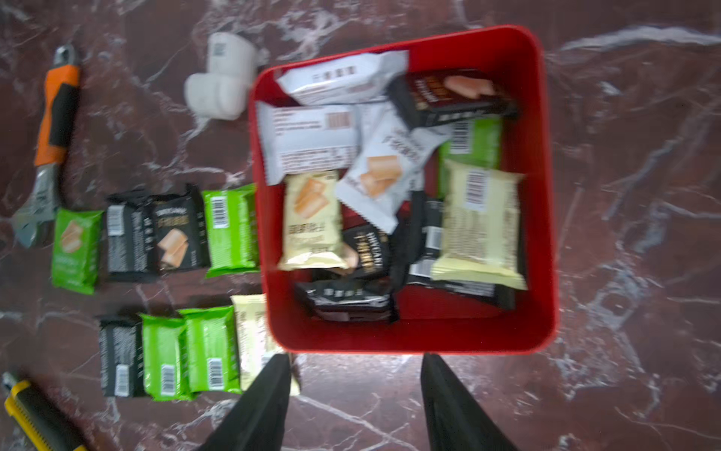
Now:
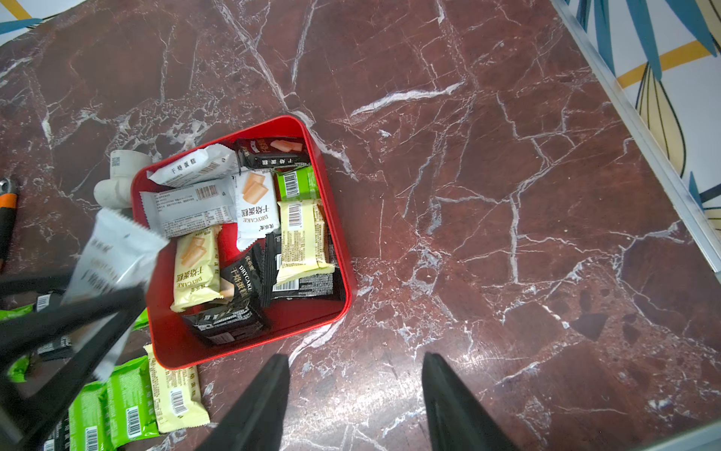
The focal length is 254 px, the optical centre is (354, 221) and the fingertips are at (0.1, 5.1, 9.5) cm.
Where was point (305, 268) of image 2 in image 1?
[480, 267]
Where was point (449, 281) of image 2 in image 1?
[648, 320]
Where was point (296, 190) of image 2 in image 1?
[466, 146]
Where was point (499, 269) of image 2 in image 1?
out of view
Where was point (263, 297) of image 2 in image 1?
[394, 279]
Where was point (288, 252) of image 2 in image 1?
[462, 240]
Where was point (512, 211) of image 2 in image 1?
out of view
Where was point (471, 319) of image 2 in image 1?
[665, 374]
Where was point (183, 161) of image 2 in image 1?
[333, 66]
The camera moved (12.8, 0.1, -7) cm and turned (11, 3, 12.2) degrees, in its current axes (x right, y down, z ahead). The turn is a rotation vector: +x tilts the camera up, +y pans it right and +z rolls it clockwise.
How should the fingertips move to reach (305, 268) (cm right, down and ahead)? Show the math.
Match in image 1: (480, 267)
Lens distortion: small
Without the rotation = (480, 267) rotated by (-11, -3, -12.2) degrees = (481, 290)
Disparity in x = 481 - 305 = 176 px
Pixels from centre = 481 - 354 = 127 px
Depth = (focal length * move right - pixels from centre * move ahead) / disparity = (254 * 12.8 - 127 * (-7)) / 176 = (3251.2 - (-889)) / 176 = 4140.2 / 176 = 23.5 cm
Right of the camera ~ -4.5 cm
Down from the camera ~ 4.0 cm
From the fingertips = (right, down, depth) - fingertips = (-4.5, 4.0, 23.5) - (0.1, 5.1, 9.5) = (-4.6, -1.1, 14.0) cm
Between the fingers? no
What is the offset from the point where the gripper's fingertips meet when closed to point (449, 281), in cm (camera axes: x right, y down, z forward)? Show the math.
Match in image 1: (648, 320)
Lens distortion: small
Without the rotation = (648, 320) rotated by (-11, -3, -12.2) degrees = (657, 306)
Disparity in x = 657 - 449 = 208 px
Pixels from centre = 657 - 354 = 303 px
Depth = (focal length * move right - pixels from centre * move ahead) / disparity = (254 * 12.8 - 303 * (-7)) / 208 = (3251.2 - (-2121)) / 208 = 5372.2 / 208 = 25.8 cm
Right of the camera ~ 9.7 cm
Down from the camera ~ 5.7 cm
From the fingertips = (right, down, depth) - fingertips = (9.7, 5.7, 25.8) - (0.1, 5.1, 9.5) = (9.6, 0.6, 16.3) cm
Between the fingers? no
